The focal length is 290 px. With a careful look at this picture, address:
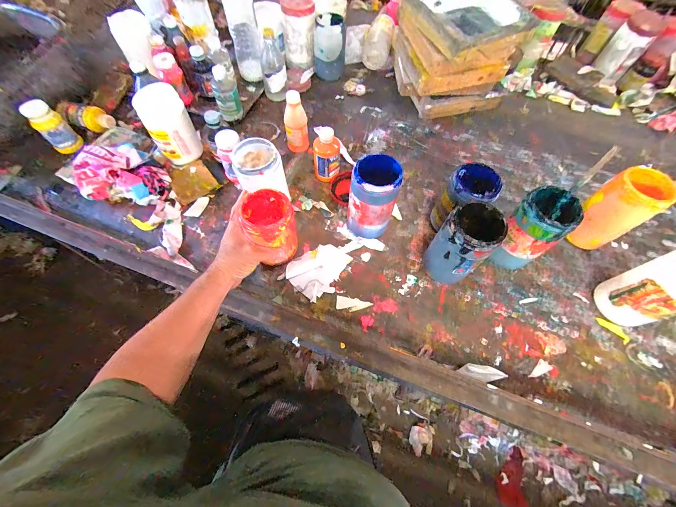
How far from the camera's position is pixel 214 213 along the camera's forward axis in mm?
672

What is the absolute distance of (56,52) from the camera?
0.726 metres

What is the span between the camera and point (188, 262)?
0.638 meters

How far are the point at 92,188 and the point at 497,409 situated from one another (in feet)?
3.099

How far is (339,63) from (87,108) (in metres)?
0.717

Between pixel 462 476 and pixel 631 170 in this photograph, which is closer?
pixel 631 170

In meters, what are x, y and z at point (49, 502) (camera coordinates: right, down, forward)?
(-0.171, 0.148, 0.169)

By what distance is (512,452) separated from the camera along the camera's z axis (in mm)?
1275

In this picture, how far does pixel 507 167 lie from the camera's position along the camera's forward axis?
2.533 feet

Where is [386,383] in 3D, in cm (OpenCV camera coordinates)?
(23.2, 61.5, 135.1)

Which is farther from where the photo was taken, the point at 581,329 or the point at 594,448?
the point at 581,329

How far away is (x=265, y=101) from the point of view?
33.67 inches

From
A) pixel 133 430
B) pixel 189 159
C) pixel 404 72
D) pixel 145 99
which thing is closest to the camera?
pixel 133 430

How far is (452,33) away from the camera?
658mm

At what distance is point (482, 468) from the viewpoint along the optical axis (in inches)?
50.09

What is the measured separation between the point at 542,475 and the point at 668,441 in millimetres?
1071

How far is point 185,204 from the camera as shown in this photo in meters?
0.663

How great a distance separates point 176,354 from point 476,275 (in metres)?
0.570

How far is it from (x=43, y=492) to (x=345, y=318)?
440 millimetres

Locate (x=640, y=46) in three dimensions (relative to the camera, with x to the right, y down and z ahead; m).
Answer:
(0.913, -0.625, 0.862)

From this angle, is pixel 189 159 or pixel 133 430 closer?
pixel 133 430

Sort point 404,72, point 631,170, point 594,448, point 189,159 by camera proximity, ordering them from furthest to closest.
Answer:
point 404,72, point 189,159, point 631,170, point 594,448

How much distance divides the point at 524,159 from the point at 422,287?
52.0cm
